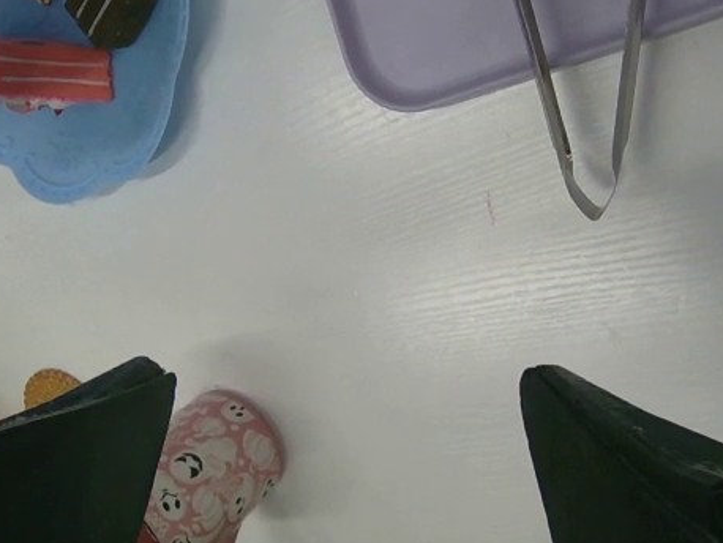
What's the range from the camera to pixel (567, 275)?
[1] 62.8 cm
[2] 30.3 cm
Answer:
2
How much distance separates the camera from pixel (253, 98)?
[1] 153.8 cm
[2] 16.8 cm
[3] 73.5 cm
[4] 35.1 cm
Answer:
4
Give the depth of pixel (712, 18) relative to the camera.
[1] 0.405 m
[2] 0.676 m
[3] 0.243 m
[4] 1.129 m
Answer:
3
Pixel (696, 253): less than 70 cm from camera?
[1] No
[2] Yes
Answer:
2
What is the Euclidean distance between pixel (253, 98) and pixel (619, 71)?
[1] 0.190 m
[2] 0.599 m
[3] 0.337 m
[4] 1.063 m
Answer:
1
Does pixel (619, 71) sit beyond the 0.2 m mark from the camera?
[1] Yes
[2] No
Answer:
1
